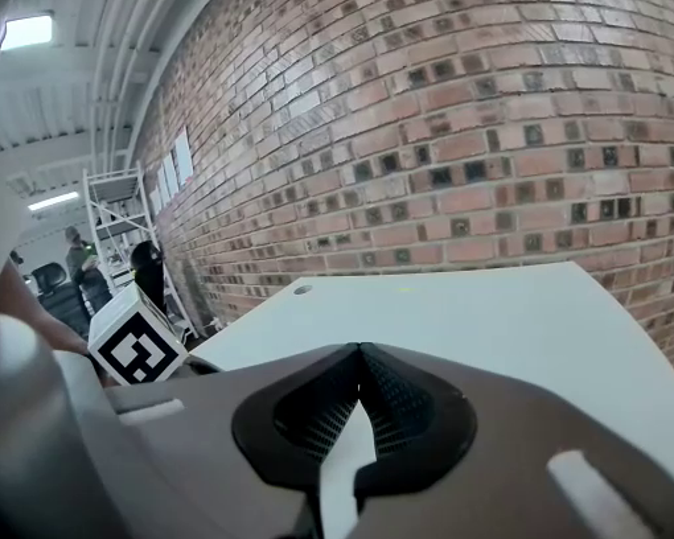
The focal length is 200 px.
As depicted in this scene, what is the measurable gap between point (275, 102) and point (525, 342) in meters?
0.845

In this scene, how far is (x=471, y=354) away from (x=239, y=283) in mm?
1045

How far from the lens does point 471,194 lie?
35.9 centimetres

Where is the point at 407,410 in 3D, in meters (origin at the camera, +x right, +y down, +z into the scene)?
(0.027, 0.058, 0.070)

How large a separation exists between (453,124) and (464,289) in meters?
0.357

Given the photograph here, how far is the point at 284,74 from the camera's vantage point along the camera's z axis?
1.478ft

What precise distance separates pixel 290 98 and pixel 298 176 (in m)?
0.250

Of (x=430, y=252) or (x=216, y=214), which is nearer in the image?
(x=430, y=252)

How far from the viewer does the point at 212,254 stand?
1082mm

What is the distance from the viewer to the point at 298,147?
0.533 m

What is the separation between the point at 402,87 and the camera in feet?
1.084

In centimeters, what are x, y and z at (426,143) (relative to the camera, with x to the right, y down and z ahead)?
(19.6, -28.0, 36.3)

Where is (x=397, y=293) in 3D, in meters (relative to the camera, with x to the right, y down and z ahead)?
(0.133, 0.056, 0.432)

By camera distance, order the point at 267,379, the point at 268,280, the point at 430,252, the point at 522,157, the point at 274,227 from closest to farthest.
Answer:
the point at 267,379 → the point at 522,157 → the point at 430,252 → the point at 274,227 → the point at 268,280

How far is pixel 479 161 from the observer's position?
321mm

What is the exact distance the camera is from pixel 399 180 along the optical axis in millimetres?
429

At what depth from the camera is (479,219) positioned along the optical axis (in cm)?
37.1

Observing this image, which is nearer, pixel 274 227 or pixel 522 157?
pixel 522 157

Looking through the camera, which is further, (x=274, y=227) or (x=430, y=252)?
(x=274, y=227)

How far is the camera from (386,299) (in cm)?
42.7

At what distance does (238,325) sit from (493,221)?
65.9 centimetres

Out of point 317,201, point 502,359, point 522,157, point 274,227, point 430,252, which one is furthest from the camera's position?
point 274,227

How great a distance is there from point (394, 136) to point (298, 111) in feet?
1.026
